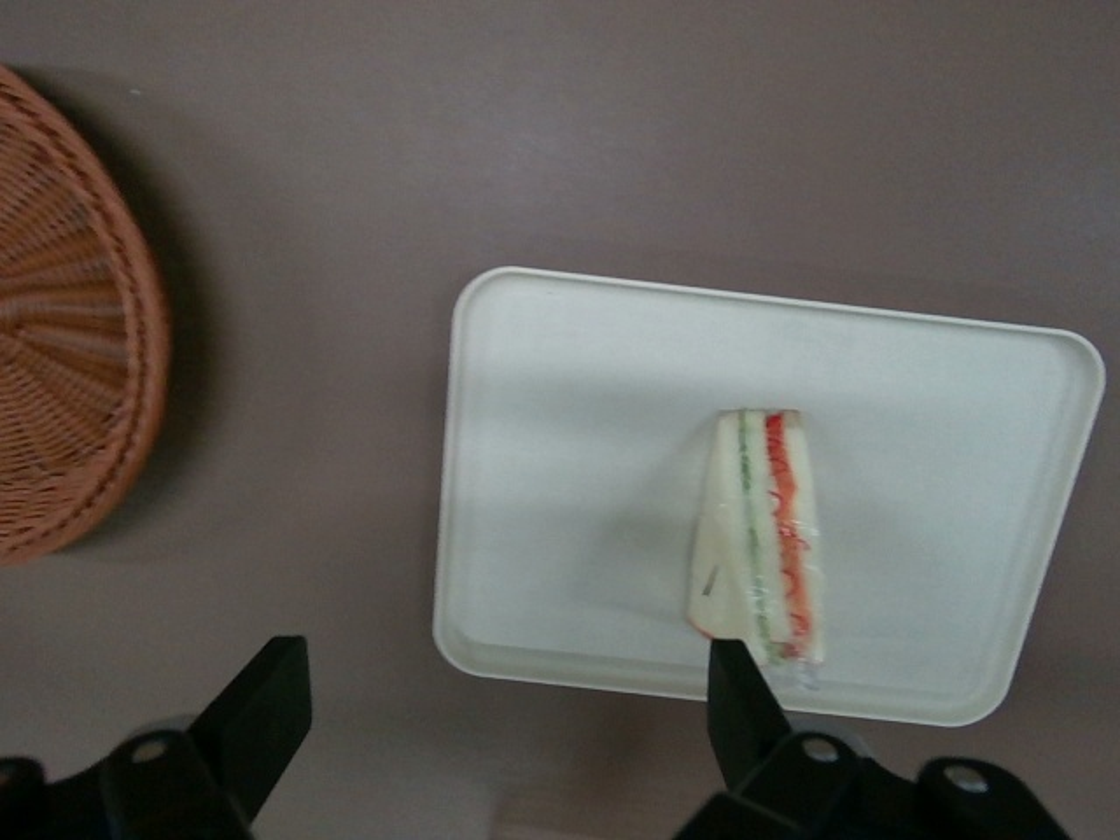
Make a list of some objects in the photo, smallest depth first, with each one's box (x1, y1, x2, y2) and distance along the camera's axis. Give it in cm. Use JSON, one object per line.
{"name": "wrapped sandwich", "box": [688, 410, 824, 667], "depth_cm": 35.1}
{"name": "brown wicker basket", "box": [0, 66, 170, 564], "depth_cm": 39.6}
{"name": "white plastic tray", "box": [434, 268, 1104, 724], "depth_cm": 40.9}

